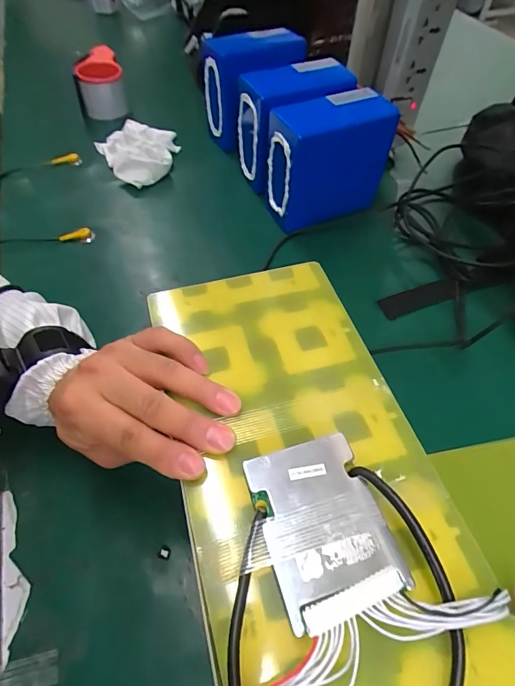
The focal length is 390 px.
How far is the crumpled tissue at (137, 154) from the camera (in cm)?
63.9
